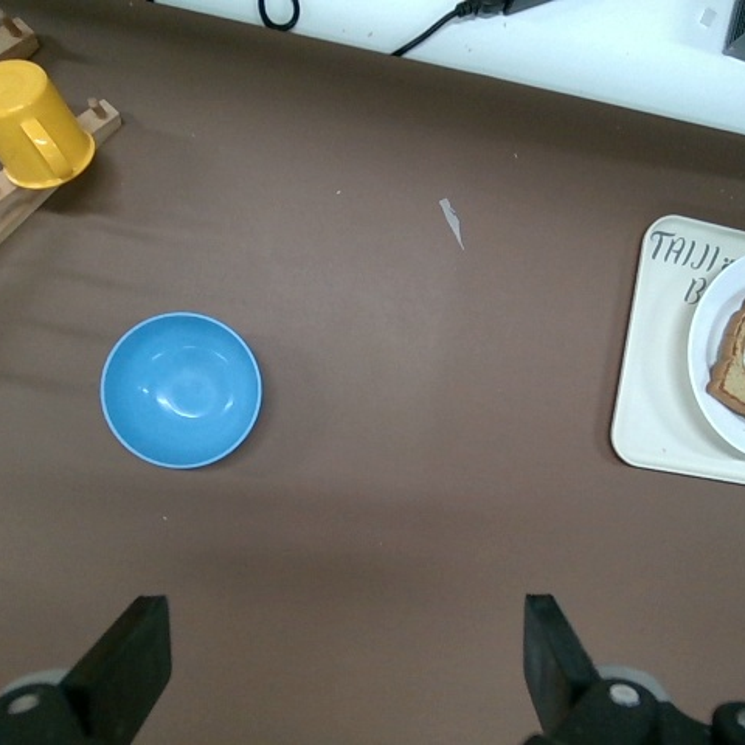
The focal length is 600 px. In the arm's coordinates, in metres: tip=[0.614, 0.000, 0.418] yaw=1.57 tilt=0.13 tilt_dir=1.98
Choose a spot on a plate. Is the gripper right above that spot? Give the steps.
Plate: at (180, 388)
Going straight down, the gripper lands at: (325, 428)
Error right in the picture ≈ -0.133 m
Error up in the picture ≈ 0.043 m
Picture right, in the arm's axes = (cos(yaw), sin(yaw)) = (cos(1.57), sin(1.57)) = (0.001, 1.000)
Picture up, in the arm's axes = (-sin(yaw), cos(yaw)) = (-1.000, 0.001)
Move = error right * picture right + error up * picture up = -0.133 * (0.001, 1.000) + 0.043 * (-1.000, 0.001) = (-0.043, -0.133) m
Goal = tip + move = (0.614, 0.000) + (-0.043, -0.133) = (0.571, -0.133) m
Distance to move = sqrt((-0.043)^2 + (-0.133)^2) = 0.140 m
Lined up (within 0.02 m)? 0.140 >= 0.02, so no
